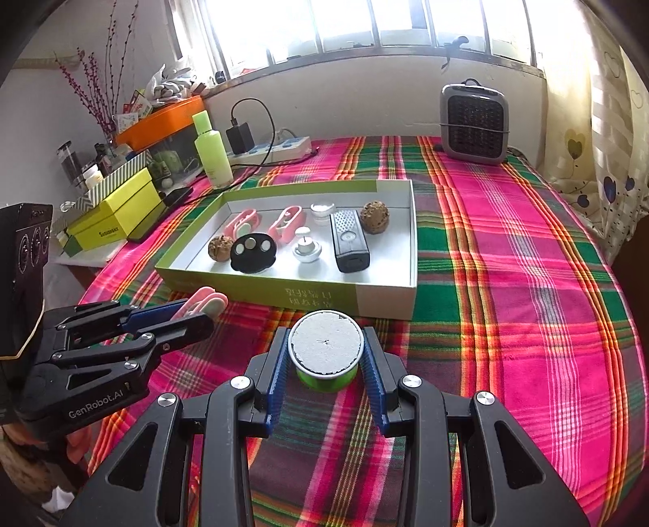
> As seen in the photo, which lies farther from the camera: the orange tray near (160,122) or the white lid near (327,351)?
the orange tray
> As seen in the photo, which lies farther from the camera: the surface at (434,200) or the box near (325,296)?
the surface at (434,200)
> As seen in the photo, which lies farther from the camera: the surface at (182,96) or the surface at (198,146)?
the surface at (182,96)
